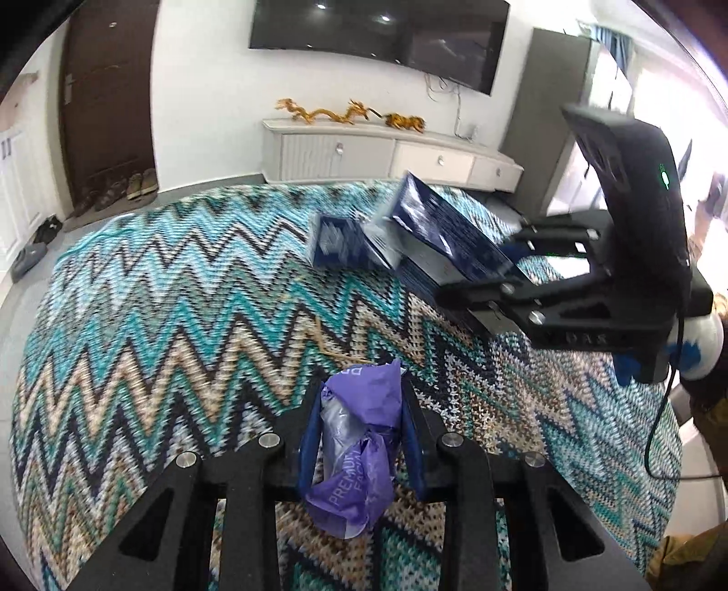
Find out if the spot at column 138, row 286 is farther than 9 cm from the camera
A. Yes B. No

A. Yes

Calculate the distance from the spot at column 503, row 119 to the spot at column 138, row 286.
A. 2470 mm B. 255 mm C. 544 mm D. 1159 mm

A. 2470 mm

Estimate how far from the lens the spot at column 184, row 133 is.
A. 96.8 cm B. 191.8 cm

A. 96.8 cm

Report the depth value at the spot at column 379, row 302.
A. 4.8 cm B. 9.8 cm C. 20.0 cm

C. 20.0 cm

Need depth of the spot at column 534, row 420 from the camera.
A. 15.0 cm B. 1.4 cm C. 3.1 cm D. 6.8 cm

A. 15.0 cm

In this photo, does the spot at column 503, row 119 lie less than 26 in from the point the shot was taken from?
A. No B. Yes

A. No

